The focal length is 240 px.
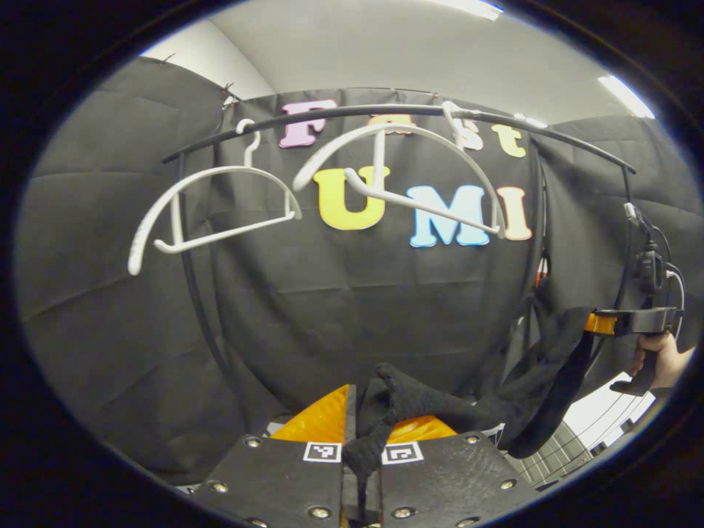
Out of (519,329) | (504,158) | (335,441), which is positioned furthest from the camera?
(519,329)

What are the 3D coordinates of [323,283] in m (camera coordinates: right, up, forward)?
(-0.113, -0.088, 0.927)

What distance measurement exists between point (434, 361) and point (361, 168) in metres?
1.04

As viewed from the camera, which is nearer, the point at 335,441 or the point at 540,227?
the point at 335,441

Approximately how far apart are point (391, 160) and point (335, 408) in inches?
40.75

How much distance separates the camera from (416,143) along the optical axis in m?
0.90

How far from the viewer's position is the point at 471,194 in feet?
2.91

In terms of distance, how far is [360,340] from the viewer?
950 millimetres

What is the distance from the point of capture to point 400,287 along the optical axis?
0.92 metres

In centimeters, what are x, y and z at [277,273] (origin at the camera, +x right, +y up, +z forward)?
(-30.5, -4.2, 92.3)

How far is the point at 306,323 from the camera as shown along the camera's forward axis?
3.103 feet

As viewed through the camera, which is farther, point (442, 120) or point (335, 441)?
point (442, 120)

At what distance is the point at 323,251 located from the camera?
91.5 cm

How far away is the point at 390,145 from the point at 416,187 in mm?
254

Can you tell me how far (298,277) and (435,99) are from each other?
1257mm

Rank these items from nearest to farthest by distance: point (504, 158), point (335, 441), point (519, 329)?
1. point (335, 441)
2. point (504, 158)
3. point (519, 329)

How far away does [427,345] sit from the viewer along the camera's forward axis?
0.94 metres

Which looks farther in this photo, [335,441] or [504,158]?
[504,158]

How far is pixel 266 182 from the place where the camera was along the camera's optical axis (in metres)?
0.93

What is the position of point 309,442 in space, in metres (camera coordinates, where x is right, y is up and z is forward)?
(-0.019, -0.085, 0.070)

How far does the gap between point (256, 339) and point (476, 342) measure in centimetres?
102.6

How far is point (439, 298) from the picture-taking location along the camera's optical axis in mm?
916

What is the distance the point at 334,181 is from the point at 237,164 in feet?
1.58
